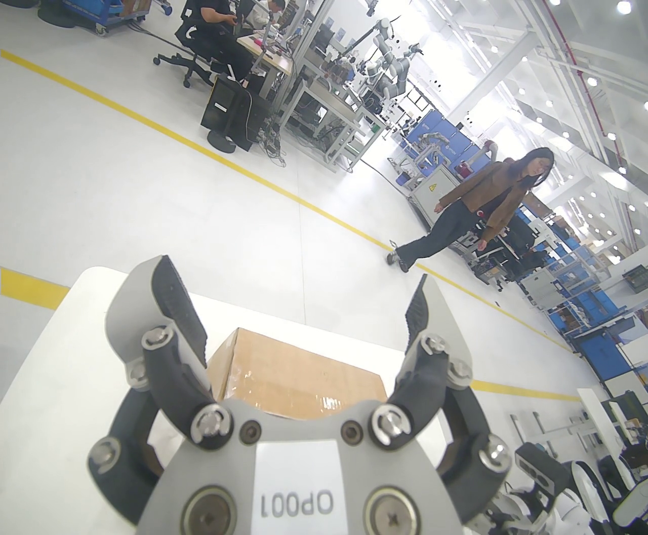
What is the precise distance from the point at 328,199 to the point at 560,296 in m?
7.670

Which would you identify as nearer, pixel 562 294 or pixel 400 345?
pixel 400 345

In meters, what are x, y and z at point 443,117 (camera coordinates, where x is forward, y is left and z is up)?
(5.602, -3.248, 3.493)

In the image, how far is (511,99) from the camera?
5.705 meters

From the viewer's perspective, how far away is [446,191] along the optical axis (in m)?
4.344

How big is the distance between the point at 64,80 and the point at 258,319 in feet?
7.510

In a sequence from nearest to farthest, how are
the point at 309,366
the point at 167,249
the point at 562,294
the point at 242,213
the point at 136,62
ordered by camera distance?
the point at 309,366
the point at 167,249
the point at 242,213
the point at 136,62
the point at 562,294

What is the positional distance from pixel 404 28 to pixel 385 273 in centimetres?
583.4

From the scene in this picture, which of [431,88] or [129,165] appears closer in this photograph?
[129,165]

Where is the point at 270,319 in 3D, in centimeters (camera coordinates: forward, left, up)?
(62.2, 9.6, -14.4)

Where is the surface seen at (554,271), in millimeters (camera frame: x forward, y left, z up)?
(6251, -6771, -213)

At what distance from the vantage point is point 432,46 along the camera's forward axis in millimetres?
5384

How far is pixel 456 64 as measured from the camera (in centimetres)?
548.9

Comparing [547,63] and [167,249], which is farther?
[547,63]

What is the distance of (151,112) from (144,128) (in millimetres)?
278

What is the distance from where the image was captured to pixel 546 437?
2.421 metres

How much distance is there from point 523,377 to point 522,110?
21.956ft

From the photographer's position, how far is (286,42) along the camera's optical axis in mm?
2708

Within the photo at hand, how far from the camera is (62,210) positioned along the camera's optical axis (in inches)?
41.14

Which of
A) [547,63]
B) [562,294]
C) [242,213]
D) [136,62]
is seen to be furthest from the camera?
[562,294]

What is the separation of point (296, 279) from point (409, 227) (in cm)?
293.4

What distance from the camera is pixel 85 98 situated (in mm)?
1510

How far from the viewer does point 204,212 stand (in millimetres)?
1569
